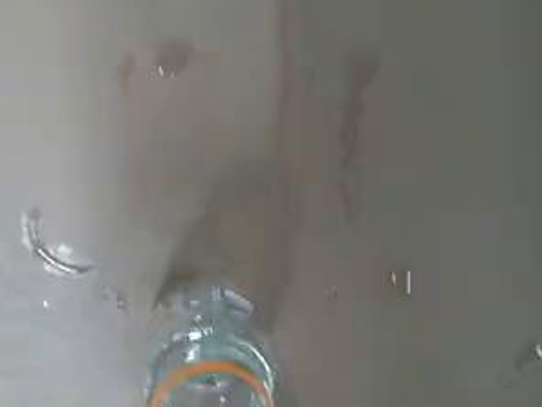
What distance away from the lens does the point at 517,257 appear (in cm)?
35.0

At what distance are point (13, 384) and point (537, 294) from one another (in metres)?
0.254

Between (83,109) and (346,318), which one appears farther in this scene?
(346,318)

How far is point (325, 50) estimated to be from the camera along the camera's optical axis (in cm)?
32.8

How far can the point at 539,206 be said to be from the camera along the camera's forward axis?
0.349 metres

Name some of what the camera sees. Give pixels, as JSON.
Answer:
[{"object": "glass bottle", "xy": [213, 398]}]

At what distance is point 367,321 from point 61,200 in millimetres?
155

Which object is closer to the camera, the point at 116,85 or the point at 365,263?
the point at 116,85

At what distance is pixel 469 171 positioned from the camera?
34.3 cm

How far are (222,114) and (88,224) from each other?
8.0cm

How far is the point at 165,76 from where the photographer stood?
319 mm

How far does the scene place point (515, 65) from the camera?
0.340 m

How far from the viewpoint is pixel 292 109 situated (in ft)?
1.078

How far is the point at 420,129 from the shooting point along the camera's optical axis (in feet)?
1.107

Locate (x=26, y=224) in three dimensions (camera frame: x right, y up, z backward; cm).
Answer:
(-11.4, -1.0, -31.9)

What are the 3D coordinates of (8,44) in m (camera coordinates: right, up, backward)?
(-0.118, 0.071, -0.309)

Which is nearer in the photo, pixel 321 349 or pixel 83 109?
pixel 83 109

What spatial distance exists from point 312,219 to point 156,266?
0.076 meters
